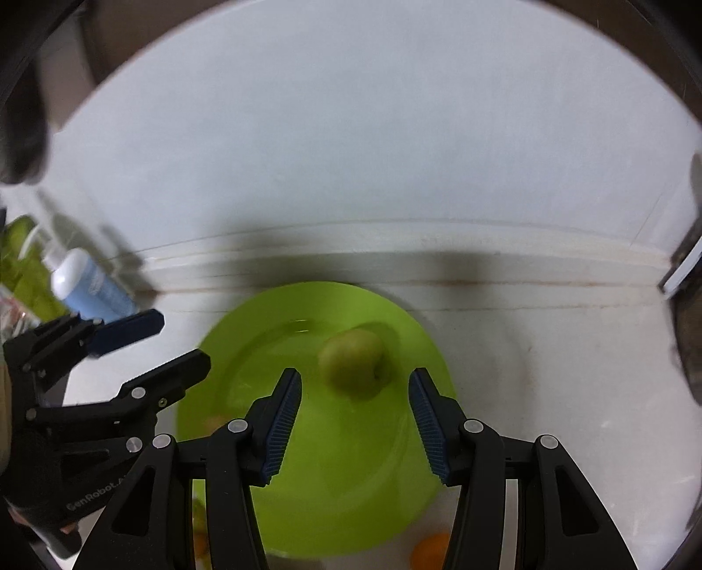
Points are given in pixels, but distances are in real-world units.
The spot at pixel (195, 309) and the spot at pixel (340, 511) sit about 24.8 cm from each other.
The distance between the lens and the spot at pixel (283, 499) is 15.4 cm.
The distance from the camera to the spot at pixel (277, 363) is 21.6 cm.
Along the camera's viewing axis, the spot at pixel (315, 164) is 16.8 cm out.
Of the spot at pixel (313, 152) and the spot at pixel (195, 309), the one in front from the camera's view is the spot at pixel (313, 152).
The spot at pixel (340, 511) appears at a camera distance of 14.3 cm.
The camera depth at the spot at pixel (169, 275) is 25.8 cm.
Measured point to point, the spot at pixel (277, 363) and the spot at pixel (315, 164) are 15.8 cm apart.
